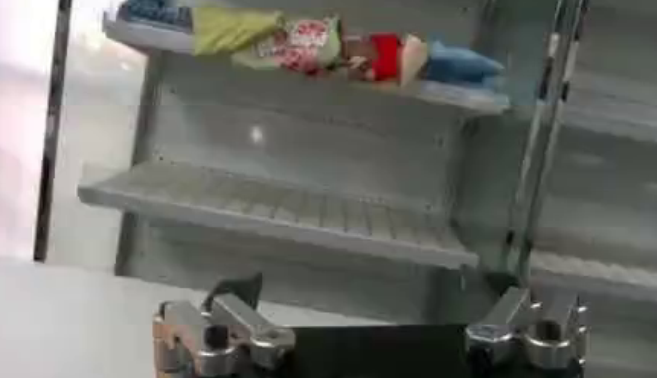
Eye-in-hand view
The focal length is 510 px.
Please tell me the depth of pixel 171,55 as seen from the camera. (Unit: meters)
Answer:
1.433 m.
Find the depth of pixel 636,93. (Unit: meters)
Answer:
Maybe 1.406 m.
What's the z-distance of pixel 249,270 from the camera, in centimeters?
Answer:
It's about 149.5 cm away.
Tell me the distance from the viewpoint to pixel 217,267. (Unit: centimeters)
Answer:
It's roughly 149.9 cm from the lens.
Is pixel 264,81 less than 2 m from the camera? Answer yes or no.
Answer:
Yes.
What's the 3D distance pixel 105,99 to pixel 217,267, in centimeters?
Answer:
That's roughly 56.9 cm.
